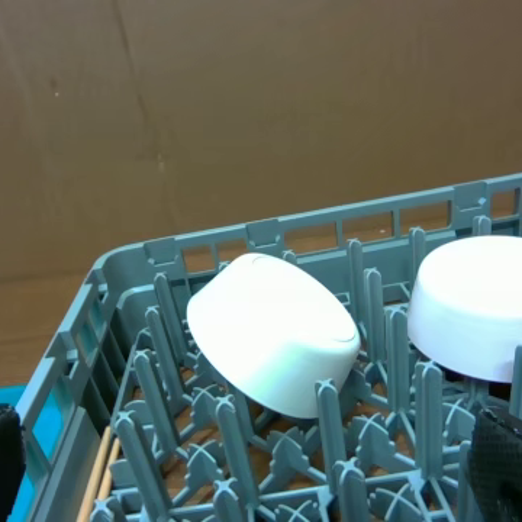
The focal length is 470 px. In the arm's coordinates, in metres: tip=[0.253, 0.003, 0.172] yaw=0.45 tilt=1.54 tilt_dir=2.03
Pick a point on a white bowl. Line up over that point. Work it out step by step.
White bowl: pixel (270, 324)
Spot straight below the gripper: below the image
Gap right in the image ≈ 0.000 m
Gap up in the image ≈ 0.156 m
Image right, in the arm's axes = (cos(yaw), sin(yaw)) = (cos(0.45), sin(0.45)) = (0.900, 0.435)
Image up, in the arm's axes = (-sin(yaw), cos(yaw)) = (-0.435, 0.900)
Move = gap right × image right + gap up × image up = 0.000 × (0.900, 0.435) + 0.156 × (-0.435, 0.900) = (-0.068, 0.140) m
Target = tip + move = (0.253, 0.003) + (-0.068, 0.140) = (0.185, 0.143) m
Distance to move = √((-0.068)² + 0.140²) = 0.156 m
Lined up to begin with (within 0.02 m)? 0.156 ≥ 0.02, so no
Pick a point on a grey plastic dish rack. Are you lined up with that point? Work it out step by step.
Grey plastic dish rack: pixel (122, 348)
Spot straight below the gripper: below the image
Gap right in the image ≈ -0.143 m
Gap up in the image ≈ 0.272 m
Image right, in the arm's axes = (cos(yaw), sin(yaw)) = (cos(0.45), sin(0.45)) = (0.900, 0.435)
Image up, in the arm's axes = (-sin(yaw), cos(yaw)) = (-0.435, 0.900)
Move = gap right × image right + gap up × image up = -0.143 × (0.900, 0.435) + 0.272 × (-0.435, 0.900) = (-0.247, 0.183) m
Target = tip + move = (0.253, 0.003) + (-0.247, 0.183) = (0.006, 0.186) m
Distance to move = √((-0.247)² + 0.183²) = 0.307 m
Lined up (within 0.02 m)? 0.307 ≥ 0.02, so no
